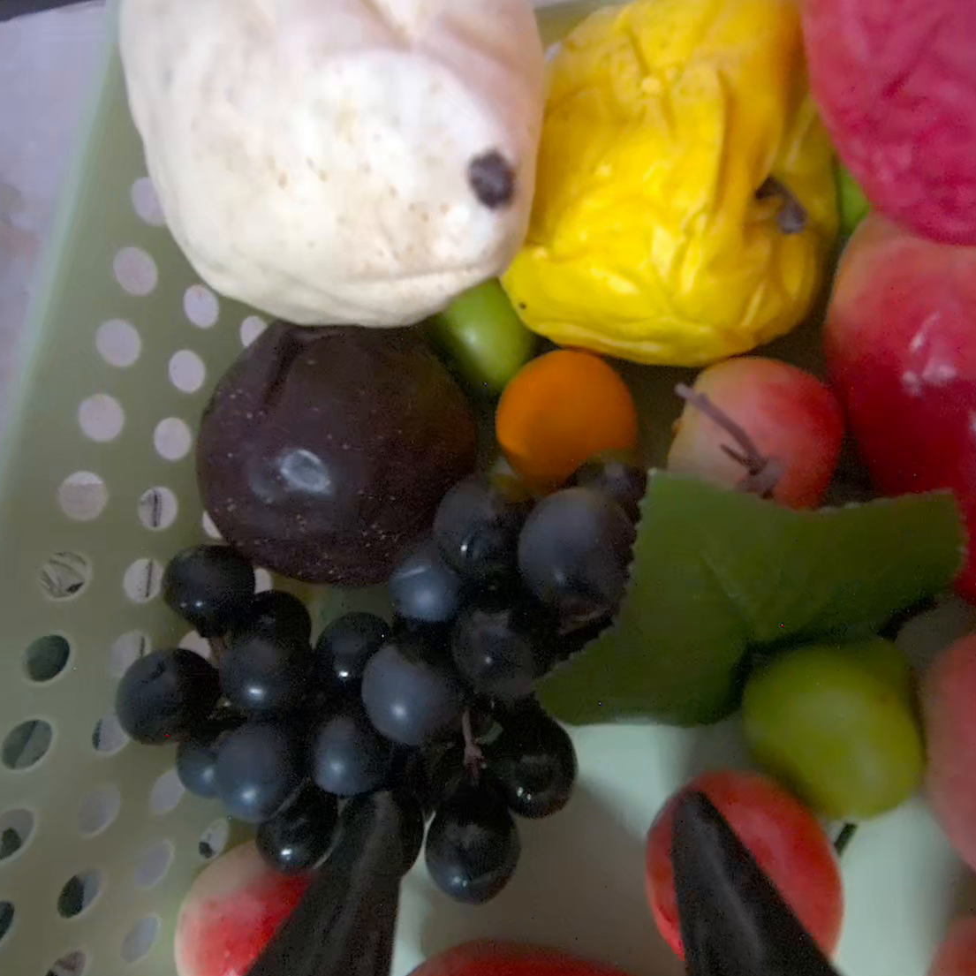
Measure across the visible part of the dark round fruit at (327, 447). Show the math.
Physical size ≈ 5.6 cm
Edge pixels: (242, 554), (421, 333)
Size in the image = √((421 − 242)² + (554 − 333)²) = 284 px
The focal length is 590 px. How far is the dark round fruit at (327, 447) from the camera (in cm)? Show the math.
Depth = focal length × physical size / size in the image = 590 × 5.6 / 284 = 11.6 cm
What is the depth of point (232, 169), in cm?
8.1
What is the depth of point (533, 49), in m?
0.085
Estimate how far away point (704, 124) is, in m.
0.090
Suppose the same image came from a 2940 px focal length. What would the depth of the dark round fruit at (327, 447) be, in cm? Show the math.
Depth = focal length × physical size / size in the image = 2940 × 5.6 / 284 = 58.0 cm
